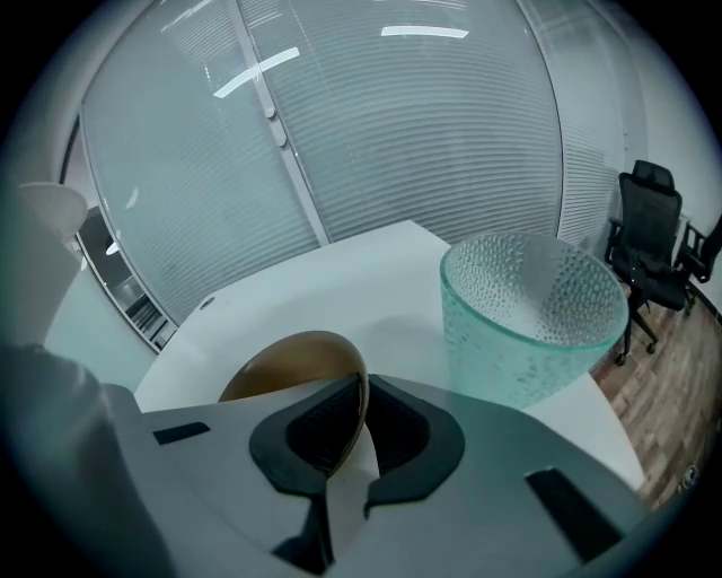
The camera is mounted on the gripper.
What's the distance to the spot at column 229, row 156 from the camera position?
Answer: 38.4cm.
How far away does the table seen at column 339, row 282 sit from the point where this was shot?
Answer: 30.1cm.
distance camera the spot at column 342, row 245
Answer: 44.9cm.
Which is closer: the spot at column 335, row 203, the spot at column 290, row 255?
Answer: The spot at column 335, row 203.
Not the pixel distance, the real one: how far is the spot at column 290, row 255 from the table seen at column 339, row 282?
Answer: 38.2cm.
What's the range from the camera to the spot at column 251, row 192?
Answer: 46.1cm.
